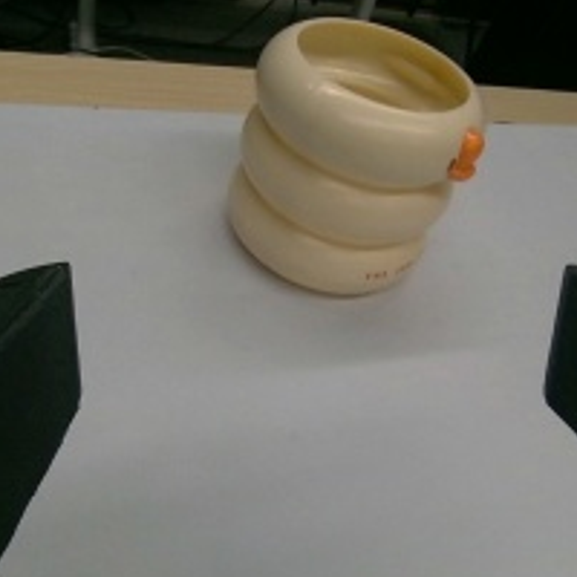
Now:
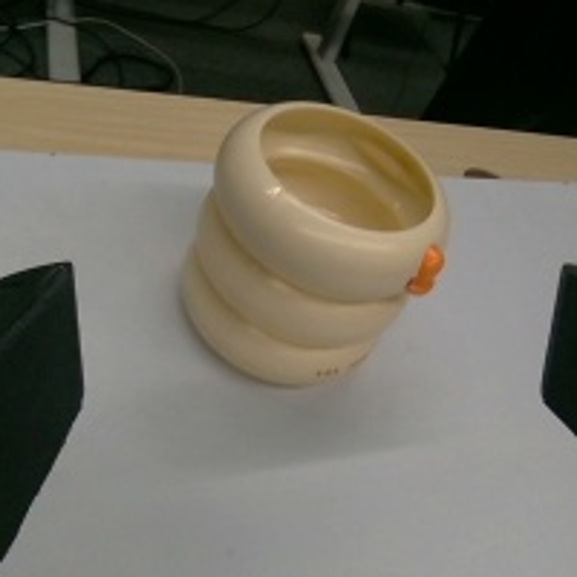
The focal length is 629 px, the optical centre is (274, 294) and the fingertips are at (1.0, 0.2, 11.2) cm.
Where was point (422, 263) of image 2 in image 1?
[462, 145]
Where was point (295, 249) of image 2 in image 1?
[340, 136]
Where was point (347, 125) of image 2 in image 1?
[377, 40]
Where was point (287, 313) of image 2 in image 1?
[335, 209]
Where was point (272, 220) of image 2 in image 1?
[316, 110]
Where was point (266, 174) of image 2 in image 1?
[306, 72]
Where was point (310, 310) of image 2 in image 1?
[357, 203]
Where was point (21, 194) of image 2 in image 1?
[69, 141]
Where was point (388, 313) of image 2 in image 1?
[432, 207]
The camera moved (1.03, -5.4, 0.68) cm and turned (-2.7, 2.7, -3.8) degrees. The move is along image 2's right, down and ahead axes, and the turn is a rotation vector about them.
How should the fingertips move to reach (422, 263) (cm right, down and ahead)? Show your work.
Match in image 1: (462, 145)
Lens distortion: small
Without the rotation = (462, 145) rotated by (2.7, -2.7, 3.8) degrees = (443, 127)
Parallax in y = 127 − 263 = -136 px
Pixels from centre = 127 − 294 = -167 px
Depth = (focal length × move down − pixels from centre × move ahead) ÷ parallax = (629 × (-5.4) − (-167) × 0.68) ÷ (-136) = (-3396.6 − (-113.56)) ÷ (-136) = -3283.04 ÷ (-136) = 24.1 cm
Right of the camera = (x − centre x) × depth ÷ focal length = (422 − 274) × 24.1 ÷ 629 = 5.7 cm
Down from the camera = (y − centre y) × depth ÷ focal length = (263 − 294) × 24.1 ÷ 629 = -1.2 cm
Offset = (right, down, depth) − fingertips = (5.7, -1.2, 24.1) − (1.0, 0.2, 11.2) = (4.7, -1.4, 12.9) cm
Between the fingers? no
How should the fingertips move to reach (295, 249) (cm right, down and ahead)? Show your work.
Match in image 1: (340, 136)
Lens distortion: small
Without the rotation = (340, 136) rotated by (2.7, -2.7, 3.8) degrees = (322, 109)
Parallax in y = 109 − 249 = -140 px
Pixels from centre = 109 − 294 = -185 px
Depth = (focal length × move down − pixels from centre × move ahead) ÷ parallax = (629 × (-5.4) − (-185) × 0.68) ÷ (-140) = (-3396.6 − (-125.8)) ÷ (-140) = -3270.8 ÷ (-140) = 23.4 cm
Right of the camera = (x − centre x) × depth ÷ focal length = (295 − 274) × 23.4 ÷ 629 = 0.8 cm
Down from the camera = (y − centre y) × depth ÷ focal length = (249 − 294) × 23.4 ÷ 629 = -1.7 cm
Offset = (right, down, depth) − fingertips = (0.8, -1.7, 23.4) − (1.0, 0.2, 11.2) = (-0.2, -1.9, 12.2) cm
Between the fingers? no
